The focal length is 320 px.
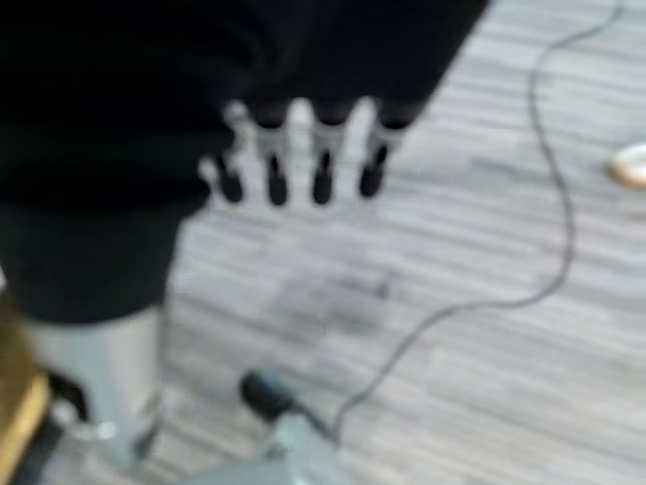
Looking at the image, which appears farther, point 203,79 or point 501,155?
point 501,155

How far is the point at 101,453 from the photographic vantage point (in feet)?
0.733

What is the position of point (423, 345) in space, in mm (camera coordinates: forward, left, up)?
(602, -218, -164)

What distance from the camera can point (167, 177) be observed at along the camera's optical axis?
128 millimetres

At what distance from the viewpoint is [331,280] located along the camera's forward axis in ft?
2.225

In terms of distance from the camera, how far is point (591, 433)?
0.509m

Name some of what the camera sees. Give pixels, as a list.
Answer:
- floor [485,254]

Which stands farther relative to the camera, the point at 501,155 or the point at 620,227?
the point at 501,155

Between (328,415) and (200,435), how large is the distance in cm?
24.0

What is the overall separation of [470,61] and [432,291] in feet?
2.229

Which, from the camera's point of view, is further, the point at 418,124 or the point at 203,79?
the point at 418,124

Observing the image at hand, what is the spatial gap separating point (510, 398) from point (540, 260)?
27.8cm

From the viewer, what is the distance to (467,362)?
580 mm

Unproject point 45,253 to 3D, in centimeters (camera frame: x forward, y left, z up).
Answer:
(12.7, 10.4, 0.2)

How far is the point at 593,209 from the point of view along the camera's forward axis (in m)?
0.662

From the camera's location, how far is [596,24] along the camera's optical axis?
874 millimetres

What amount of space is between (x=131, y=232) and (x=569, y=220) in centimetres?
81.2

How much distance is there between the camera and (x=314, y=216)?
74.5 cm
